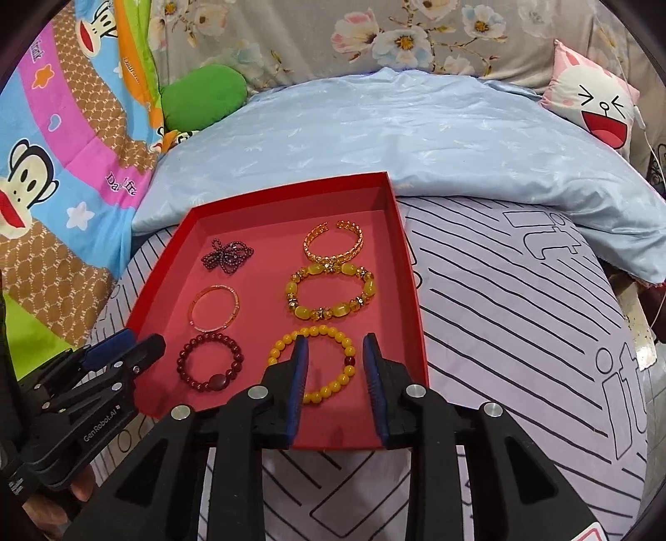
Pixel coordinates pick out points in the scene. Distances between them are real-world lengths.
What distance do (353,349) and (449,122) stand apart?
0.430 meters

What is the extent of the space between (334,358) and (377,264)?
9.4 centimetres

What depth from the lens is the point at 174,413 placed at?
62mm

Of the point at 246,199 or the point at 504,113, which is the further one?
the point at 504,113

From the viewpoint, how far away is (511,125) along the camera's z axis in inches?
14.16

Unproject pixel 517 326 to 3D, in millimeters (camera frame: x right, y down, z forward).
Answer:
(143, 36, 162)

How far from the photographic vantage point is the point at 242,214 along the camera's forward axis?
286 mm

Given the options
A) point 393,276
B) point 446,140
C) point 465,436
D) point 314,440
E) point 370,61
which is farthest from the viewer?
point 370,61

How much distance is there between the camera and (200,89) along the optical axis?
25.10 inches

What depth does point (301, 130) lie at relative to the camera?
0.416 metres

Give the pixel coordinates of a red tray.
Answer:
(406, 267)

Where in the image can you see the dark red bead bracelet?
(210, 362)

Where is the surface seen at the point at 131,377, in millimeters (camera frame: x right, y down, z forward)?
(-123, 59, 112)

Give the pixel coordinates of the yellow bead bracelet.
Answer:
(329, 333)

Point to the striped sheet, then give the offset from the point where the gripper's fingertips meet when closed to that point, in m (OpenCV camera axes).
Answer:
(520, 312), offset (0.150, -0.010, 0.039)

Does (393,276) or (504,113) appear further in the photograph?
(504,113)

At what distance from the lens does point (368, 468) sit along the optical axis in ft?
0.415

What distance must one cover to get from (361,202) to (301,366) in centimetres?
21.1

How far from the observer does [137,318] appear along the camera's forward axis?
0.620 ft

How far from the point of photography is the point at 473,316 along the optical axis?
17.7 cm

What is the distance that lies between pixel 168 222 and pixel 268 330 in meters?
0.277
